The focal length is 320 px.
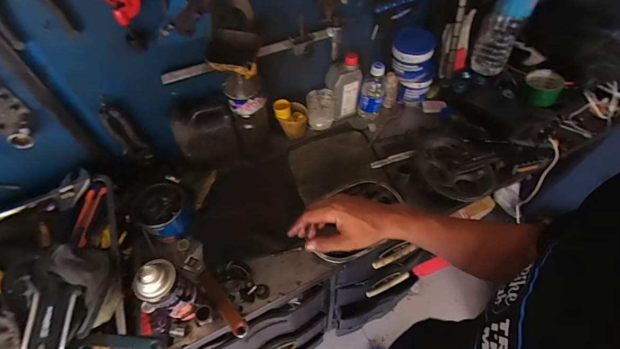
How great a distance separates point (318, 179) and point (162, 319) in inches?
16.70

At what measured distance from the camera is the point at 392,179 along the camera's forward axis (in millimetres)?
748

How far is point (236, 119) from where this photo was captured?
2.292ft

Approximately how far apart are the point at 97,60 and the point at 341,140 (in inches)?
21.34

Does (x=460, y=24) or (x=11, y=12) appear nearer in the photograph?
(x=11, y=12)

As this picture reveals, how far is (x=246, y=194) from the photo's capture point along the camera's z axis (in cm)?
73.6

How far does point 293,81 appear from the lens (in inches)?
30.53

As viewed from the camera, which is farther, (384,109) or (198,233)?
(384,109)

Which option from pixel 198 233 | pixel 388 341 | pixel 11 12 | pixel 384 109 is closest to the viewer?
pixel 11 12

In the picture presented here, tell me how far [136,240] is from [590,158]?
132.9cm

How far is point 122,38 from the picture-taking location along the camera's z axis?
53.6 centimetres

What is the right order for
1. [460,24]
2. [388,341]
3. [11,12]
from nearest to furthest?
[11,12] → [460,24] → [388,341]

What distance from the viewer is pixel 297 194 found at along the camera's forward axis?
746 millimetres

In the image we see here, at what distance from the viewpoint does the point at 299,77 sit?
2.508 feet

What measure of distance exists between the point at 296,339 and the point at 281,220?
1.208 feet

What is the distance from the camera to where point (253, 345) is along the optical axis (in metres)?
0.770

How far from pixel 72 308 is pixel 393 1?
2.715 ft

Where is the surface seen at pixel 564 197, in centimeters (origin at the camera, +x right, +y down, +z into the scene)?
(90.5, 8.2, 113.9)

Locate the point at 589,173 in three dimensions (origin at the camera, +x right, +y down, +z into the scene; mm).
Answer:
(935, -3, 1070)

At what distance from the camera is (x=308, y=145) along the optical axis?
830mm

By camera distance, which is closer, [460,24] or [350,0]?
[350,0]

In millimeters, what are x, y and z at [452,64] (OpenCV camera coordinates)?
(383, -295, 861)

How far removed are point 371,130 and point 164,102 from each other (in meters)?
0.511
